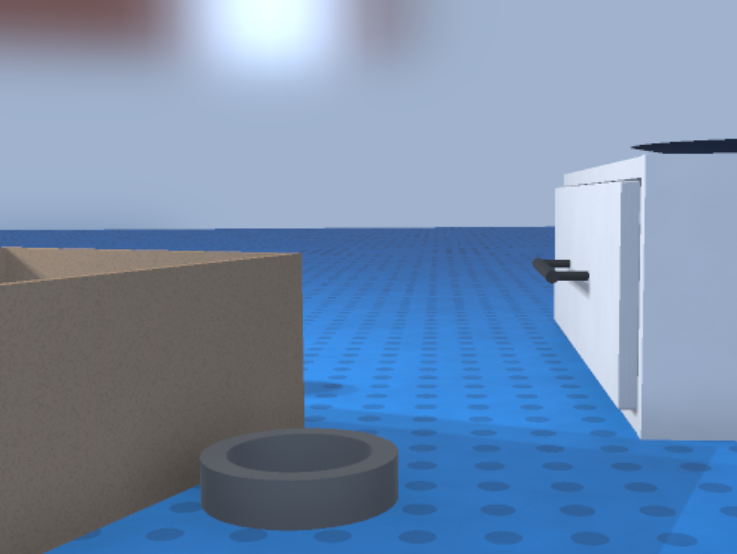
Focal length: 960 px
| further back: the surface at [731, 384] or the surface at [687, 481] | the surface at [731, 384] |
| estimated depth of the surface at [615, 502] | 482 mm |
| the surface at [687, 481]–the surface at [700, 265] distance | 146 mm |
